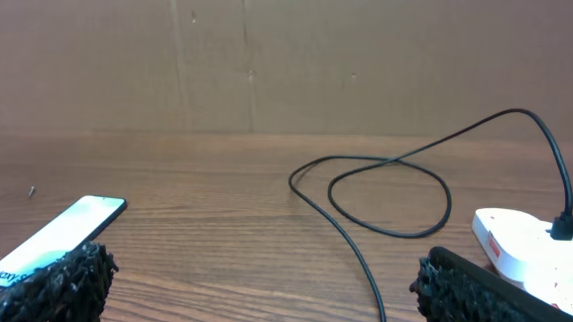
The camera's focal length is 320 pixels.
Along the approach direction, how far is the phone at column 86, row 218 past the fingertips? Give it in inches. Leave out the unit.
10.3

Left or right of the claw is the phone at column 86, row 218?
left

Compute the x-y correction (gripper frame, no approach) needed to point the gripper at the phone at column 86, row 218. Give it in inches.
left 9.4 and down 7.4

